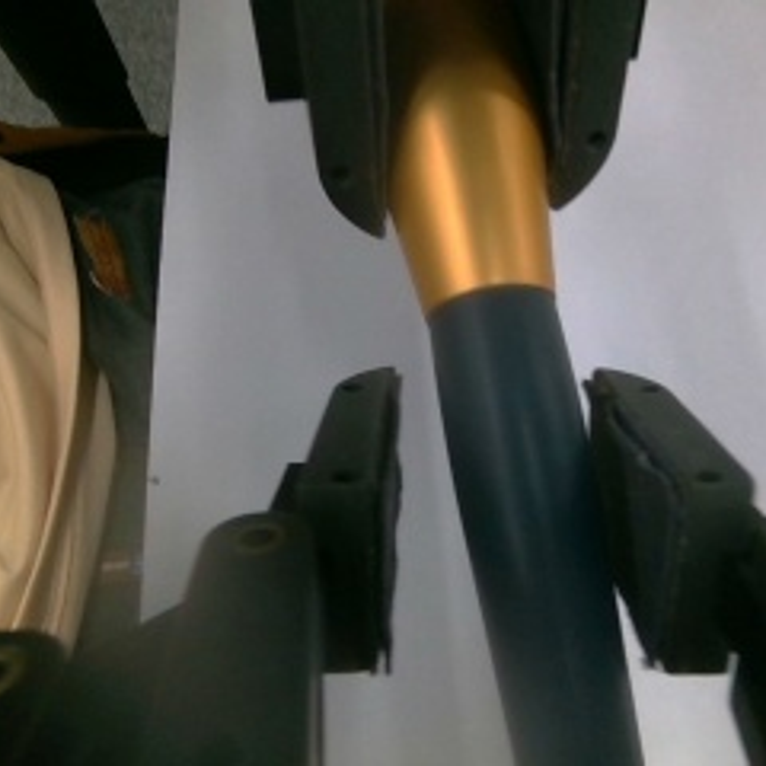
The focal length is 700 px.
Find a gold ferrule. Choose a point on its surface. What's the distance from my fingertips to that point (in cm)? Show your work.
Where the fingertips would meet: at (487, 422), depth ≈ 11.2 cm
Gold ferrule: at (470, 157), depth ≈ 8.7 cm
Ahead = object depth - fingertip depth = 8.7 - 11.2 = -2.5 cm
Right of the fingertips ≈ -0.4 cm
Down from the fingertips ≈ -3.5 cm
Straight-line distance = √(ahead² + right² + down²) = √((-2.5)² + (-0.4)² + (-3.5)²) = 4.3 cm
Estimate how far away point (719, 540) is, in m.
0.07
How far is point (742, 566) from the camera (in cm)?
6.8
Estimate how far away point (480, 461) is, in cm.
8.6
